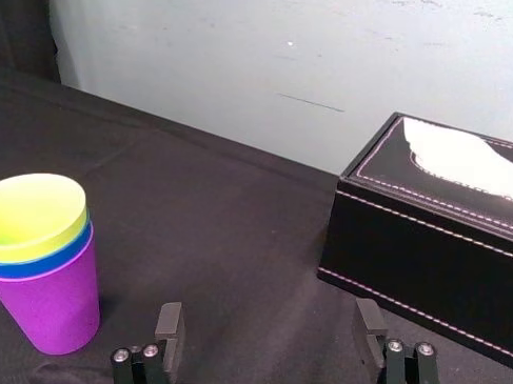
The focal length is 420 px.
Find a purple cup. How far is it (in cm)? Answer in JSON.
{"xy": [54, 307], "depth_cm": 23.1}
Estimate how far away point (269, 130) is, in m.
0.782
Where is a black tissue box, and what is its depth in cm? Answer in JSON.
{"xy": [473, 263], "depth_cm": 24.6}
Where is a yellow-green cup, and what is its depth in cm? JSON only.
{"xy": [21, 218], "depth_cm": 24.4}
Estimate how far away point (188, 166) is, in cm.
44.7
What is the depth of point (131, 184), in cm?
41.6
